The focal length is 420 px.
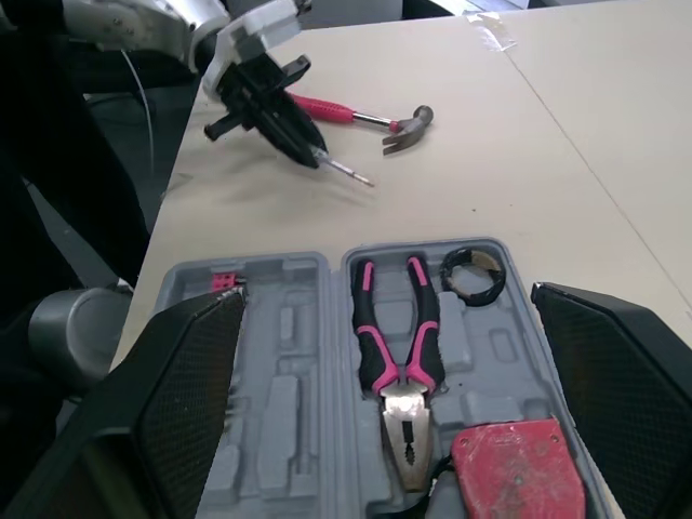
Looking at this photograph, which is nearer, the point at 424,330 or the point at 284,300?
the point at 424,330

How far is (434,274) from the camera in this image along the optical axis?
0.304 meters

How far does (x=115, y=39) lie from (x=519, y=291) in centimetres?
39.6

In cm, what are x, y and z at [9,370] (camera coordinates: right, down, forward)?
(-25.8, 8.2, 31.8)

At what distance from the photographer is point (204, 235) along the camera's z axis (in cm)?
36.0

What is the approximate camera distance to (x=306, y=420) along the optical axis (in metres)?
0.236

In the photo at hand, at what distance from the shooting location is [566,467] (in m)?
0.206

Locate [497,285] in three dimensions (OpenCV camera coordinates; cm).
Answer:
(10.0, 1.7, 28.7)

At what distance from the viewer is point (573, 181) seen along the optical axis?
1.235 ft

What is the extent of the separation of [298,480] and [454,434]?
0.280 feet

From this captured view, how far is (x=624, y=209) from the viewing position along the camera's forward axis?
1.145 feet

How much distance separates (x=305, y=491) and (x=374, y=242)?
18.6 centimetres

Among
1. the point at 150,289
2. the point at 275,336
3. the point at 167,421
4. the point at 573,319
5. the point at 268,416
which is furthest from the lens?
the point at 150,289

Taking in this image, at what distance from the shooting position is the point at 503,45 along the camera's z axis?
0.573 meters

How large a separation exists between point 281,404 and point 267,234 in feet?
0.514

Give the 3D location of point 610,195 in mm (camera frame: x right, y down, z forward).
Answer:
(223, -57, 362)

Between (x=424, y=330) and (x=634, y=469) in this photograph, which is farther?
(x=424, y=330)

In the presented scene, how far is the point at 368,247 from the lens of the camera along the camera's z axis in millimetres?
312

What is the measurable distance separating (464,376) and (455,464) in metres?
0.051

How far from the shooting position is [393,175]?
39.6cm

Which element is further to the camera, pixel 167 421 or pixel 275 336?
pixel 275 336

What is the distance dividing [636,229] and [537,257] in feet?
0.293

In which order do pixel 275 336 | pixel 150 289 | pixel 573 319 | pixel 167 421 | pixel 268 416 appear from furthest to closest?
pixel 150 289, pixel 275 336, pixel 268 416, pixel 573 319, pixel 167 421
